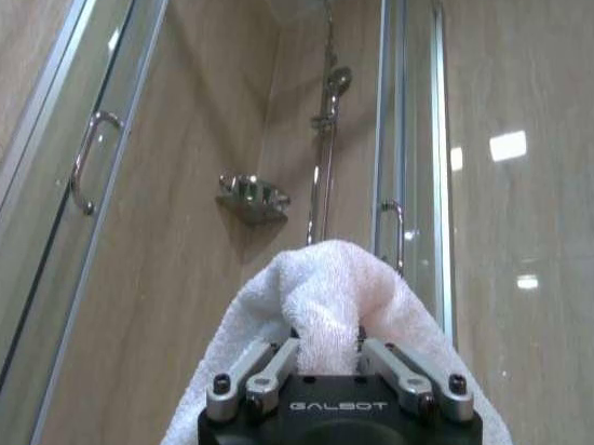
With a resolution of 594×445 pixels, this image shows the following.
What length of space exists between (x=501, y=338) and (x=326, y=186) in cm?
77.7

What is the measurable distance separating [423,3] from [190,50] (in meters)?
0.935

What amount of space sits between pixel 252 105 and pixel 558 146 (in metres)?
1.275

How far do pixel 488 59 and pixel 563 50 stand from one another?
0.224m

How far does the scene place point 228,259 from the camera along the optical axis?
1536 millimetres

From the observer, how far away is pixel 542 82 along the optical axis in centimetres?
112.0

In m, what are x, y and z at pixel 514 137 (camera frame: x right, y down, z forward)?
(0.711, -0.208, 1.119)

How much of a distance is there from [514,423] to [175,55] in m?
1.452

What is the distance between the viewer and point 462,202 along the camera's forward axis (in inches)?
45.05

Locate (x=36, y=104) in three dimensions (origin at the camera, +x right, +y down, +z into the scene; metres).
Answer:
(-0.740, -0.252, 1.010)

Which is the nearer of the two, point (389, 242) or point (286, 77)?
point (389, 242)

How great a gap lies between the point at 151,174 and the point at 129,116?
605 millimetres

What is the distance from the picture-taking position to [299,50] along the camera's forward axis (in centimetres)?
186.7

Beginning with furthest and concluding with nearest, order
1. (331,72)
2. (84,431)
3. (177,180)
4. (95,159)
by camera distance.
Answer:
(331,72), (177,180), (84,431), (95,159)

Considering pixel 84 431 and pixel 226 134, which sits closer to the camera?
pixel 84 431

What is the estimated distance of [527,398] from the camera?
0.879 meters

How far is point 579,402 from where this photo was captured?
82.2 centimetres

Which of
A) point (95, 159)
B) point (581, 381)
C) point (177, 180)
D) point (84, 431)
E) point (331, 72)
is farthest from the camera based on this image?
point (331, 72)

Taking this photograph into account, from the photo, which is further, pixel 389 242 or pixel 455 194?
pixel 455 194

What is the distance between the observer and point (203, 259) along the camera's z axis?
1426 millimetres

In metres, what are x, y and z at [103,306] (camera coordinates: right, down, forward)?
(-0.590, 0.190, 1.080)

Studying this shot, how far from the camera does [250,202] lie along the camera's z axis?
5.031 feet

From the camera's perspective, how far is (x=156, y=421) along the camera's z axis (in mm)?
1196
